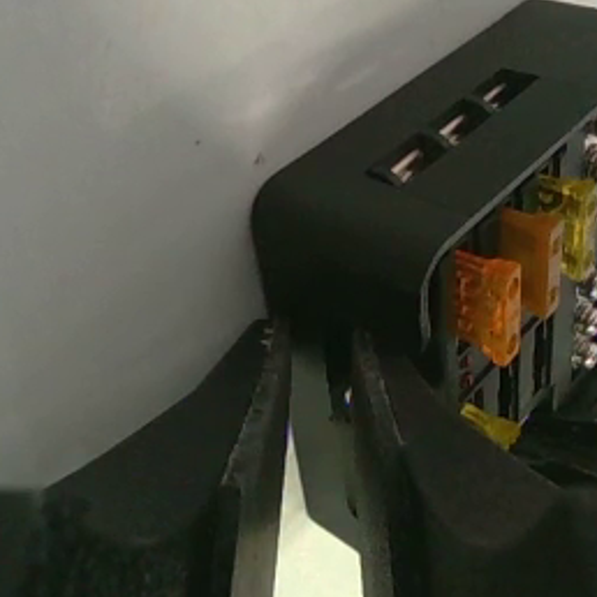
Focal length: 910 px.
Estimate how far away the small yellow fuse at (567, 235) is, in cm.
17.2
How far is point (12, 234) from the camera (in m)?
0.11
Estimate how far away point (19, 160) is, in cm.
10.5
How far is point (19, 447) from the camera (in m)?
0.12
